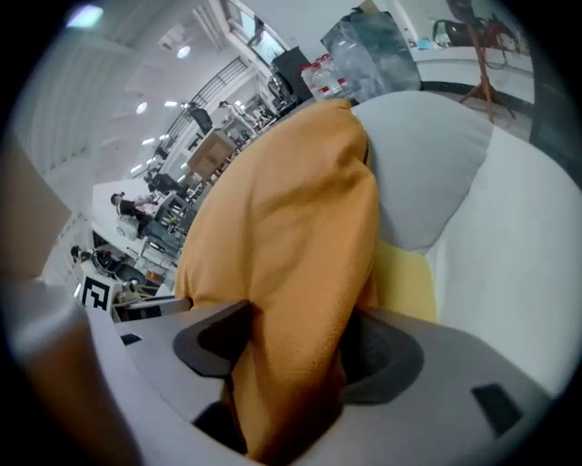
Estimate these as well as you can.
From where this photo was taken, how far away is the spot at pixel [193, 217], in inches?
88 inches

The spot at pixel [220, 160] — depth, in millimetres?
1542 millimetres

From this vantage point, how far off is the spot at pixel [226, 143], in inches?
56 inches

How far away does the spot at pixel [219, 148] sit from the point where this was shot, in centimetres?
145 centimetres

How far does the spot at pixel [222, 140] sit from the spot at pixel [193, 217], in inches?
62 inches

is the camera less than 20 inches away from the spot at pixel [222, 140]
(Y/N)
N

